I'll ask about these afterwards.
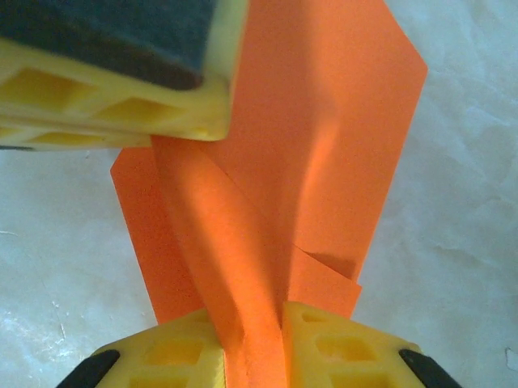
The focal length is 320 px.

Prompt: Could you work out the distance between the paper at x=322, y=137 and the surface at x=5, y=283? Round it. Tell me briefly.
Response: Close to 0.13m.

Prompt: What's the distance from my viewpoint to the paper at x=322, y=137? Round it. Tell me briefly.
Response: It's roughly 0.13m from the lens.

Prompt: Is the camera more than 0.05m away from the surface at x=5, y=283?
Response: Yes.

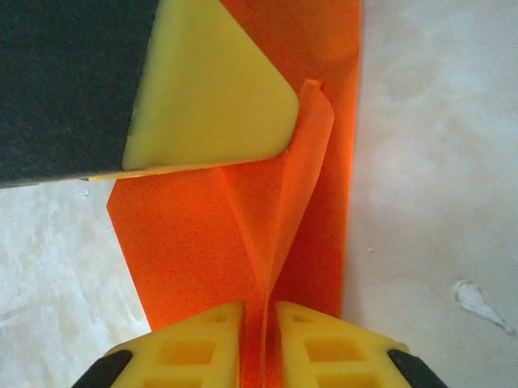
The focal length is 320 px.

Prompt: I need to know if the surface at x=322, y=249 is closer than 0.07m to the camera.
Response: No.

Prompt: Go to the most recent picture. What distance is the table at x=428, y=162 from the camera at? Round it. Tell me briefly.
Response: The depth is 0.08m.

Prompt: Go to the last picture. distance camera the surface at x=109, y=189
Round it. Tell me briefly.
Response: Close to 0.16m.

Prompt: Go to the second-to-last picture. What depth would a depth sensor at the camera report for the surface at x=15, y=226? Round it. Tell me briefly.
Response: It's 0.11m away.

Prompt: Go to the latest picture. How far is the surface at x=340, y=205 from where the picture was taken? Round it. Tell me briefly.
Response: 0.09m from the camera.

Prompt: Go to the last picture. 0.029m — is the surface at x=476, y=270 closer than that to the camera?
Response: No.

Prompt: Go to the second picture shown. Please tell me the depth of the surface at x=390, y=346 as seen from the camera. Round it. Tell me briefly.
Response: It's 0.07m away.

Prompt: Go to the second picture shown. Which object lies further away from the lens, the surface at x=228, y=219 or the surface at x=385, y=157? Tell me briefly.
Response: The farther one is the surface at x=228, y=219.

